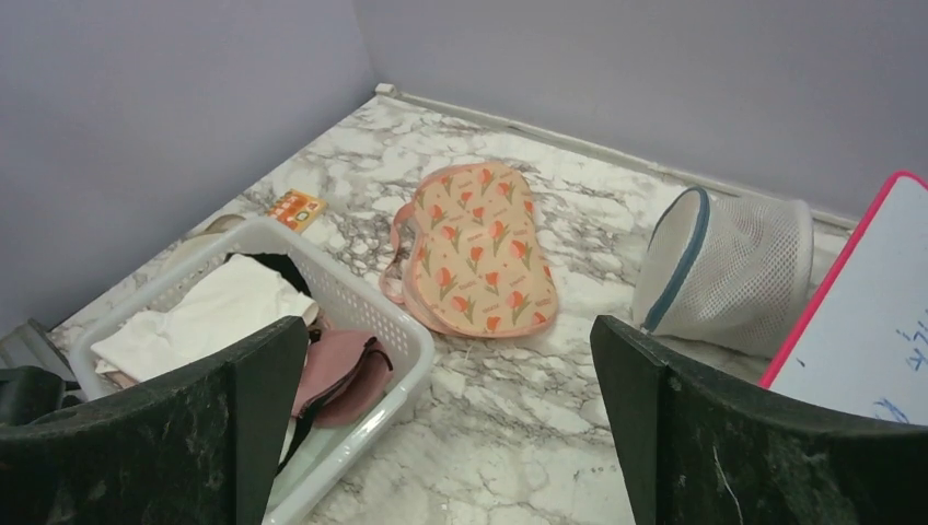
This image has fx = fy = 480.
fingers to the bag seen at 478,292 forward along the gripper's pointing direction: 0.27 m
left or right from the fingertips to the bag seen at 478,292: right
